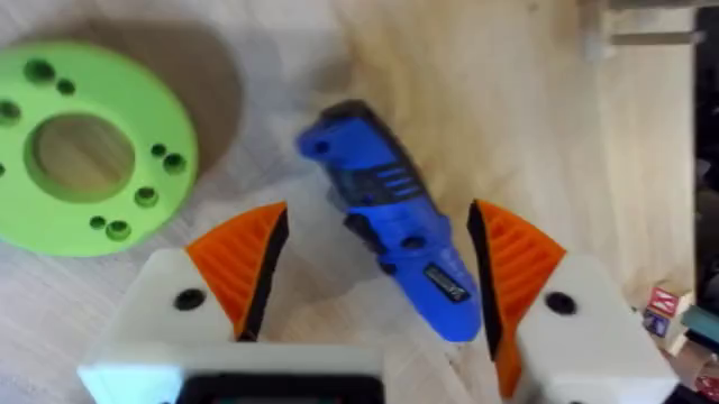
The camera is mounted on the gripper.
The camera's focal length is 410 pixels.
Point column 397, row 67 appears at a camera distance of 0.247 m.
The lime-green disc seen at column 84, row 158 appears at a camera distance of 0.184 m.
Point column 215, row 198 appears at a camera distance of 0.220 m.
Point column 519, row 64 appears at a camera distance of 0.294 m.
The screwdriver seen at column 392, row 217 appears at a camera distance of 0.230 m.
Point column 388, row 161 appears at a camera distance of 0.219 m.
